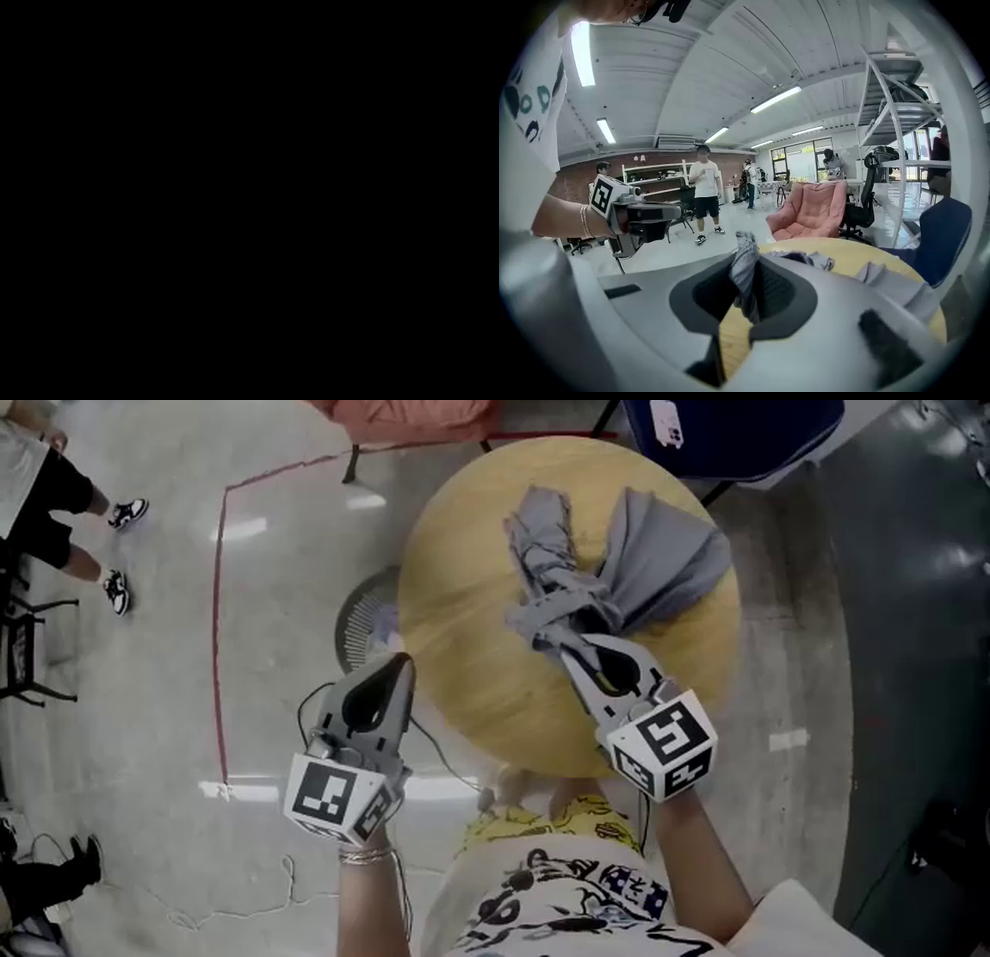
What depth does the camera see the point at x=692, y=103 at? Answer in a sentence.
That's 2.17 m.

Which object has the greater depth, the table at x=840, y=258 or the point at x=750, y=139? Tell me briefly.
The point at x=750, y=139.

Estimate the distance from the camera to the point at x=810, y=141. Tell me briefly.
Maybe 4.61 m.

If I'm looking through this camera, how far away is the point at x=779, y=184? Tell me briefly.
Maybe 3.43 m.

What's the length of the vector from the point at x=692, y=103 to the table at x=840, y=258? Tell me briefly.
Looks like 3.38 m.

